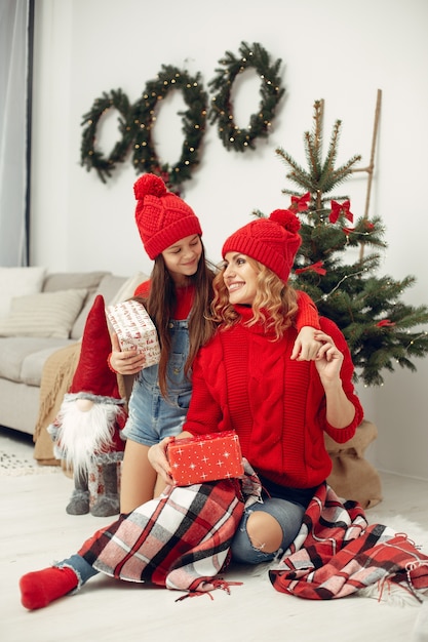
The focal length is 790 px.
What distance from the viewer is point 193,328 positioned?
221cm

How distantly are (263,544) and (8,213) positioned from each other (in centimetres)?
383

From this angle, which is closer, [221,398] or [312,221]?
[221,398]

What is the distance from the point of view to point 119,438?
8.48 feet

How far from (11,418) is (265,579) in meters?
2.02

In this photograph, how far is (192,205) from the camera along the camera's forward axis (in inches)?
165

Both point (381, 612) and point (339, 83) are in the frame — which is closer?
point (381, 612)

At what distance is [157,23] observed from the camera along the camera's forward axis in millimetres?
4418

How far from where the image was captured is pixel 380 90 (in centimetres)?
315

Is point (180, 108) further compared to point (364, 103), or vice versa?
point (180, 108)

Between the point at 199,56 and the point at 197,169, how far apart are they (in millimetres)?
583

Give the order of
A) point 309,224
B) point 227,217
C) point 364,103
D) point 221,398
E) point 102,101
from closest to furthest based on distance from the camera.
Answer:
1. point 221,398
2. point 309,224
3. point 364,103
4. point 227,217
5. point 102,101

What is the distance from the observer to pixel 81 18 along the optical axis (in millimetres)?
5004

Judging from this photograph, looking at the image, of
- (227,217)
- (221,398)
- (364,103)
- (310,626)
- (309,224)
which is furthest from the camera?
(227,217)

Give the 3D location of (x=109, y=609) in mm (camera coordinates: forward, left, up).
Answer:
(1772, 234, -647)

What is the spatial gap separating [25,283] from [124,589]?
305 cm

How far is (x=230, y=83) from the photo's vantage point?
386 cm

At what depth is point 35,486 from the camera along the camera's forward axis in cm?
296

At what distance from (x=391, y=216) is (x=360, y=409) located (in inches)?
47.3

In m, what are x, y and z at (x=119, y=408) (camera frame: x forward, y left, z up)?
(2.55, 0.30, -0.28)

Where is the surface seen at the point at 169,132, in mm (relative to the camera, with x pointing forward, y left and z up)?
(4344, 242, 1033)

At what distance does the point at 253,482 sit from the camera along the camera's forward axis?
2047 millimetres

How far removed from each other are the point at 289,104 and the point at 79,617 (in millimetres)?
2561
